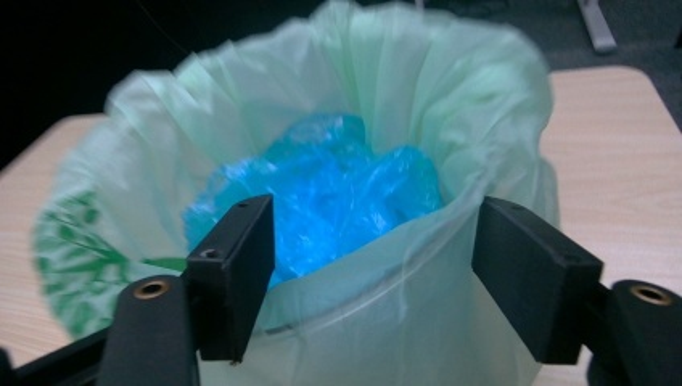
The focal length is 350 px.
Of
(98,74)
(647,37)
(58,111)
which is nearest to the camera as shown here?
(58,111)

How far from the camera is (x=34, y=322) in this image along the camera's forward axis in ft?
1.044

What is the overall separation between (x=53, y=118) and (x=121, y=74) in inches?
12.53

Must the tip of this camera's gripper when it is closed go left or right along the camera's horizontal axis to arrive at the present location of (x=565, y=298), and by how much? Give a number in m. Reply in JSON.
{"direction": "right", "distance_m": 0.033}

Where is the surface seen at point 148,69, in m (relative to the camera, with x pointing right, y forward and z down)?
(-0.796, 1.442, -0.510)

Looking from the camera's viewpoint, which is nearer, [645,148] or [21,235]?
[645,148]

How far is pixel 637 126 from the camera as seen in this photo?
0.286m

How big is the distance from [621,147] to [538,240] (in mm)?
280

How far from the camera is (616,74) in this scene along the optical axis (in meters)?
0.334

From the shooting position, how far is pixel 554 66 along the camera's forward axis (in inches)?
56.17

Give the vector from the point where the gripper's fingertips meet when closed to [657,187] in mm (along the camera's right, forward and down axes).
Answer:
(217, 135, -10)

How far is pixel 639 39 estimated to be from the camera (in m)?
1.411

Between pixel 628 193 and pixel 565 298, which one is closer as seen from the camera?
pixel 565 298

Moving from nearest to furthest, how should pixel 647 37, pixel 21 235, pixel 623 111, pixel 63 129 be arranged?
pixel 623 111 < pixel 21 235 < pixel 63 129 < pixel 647 37

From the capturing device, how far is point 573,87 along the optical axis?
1.106 ft

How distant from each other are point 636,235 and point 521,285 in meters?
0.219

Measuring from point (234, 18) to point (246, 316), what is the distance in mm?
1602

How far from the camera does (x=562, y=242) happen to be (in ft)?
0.231

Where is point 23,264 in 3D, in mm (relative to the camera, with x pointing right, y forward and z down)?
(-345, 378, 78)

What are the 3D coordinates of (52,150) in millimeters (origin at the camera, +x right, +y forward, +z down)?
(-455, 547, -67)

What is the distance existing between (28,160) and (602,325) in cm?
73.1

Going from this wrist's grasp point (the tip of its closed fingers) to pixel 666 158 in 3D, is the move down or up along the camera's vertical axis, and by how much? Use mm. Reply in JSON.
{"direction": "up", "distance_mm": 32}

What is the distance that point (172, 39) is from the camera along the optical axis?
142.1 centimetres

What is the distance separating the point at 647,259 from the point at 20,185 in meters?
0.712

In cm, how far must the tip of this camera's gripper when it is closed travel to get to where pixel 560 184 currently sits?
22.7

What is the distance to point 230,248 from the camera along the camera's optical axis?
7.0 centimetres

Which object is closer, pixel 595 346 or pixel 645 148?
pixel 595 346
